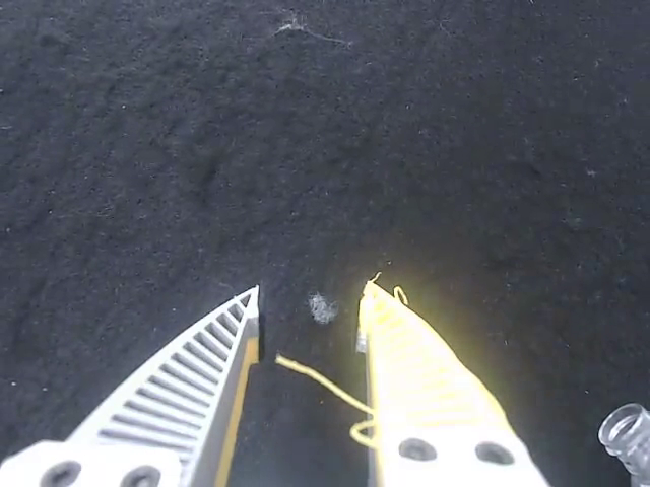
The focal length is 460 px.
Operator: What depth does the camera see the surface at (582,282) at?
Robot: 193 millimetres
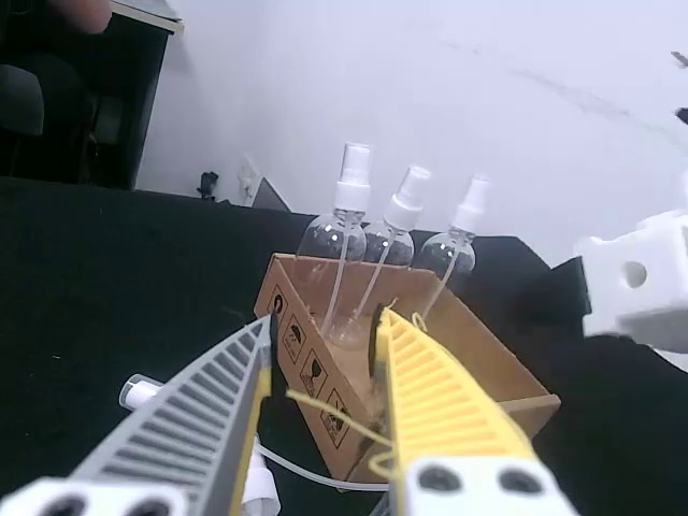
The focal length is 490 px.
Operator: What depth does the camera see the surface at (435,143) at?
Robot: 883 millimetres
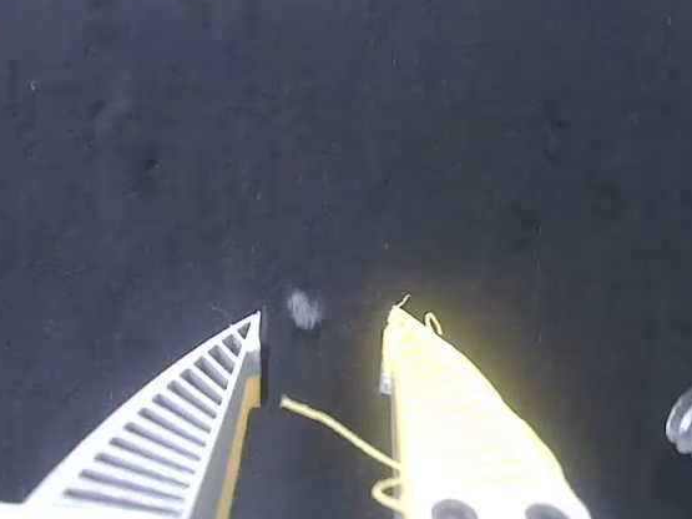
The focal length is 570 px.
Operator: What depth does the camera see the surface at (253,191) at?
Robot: 185 millimetres
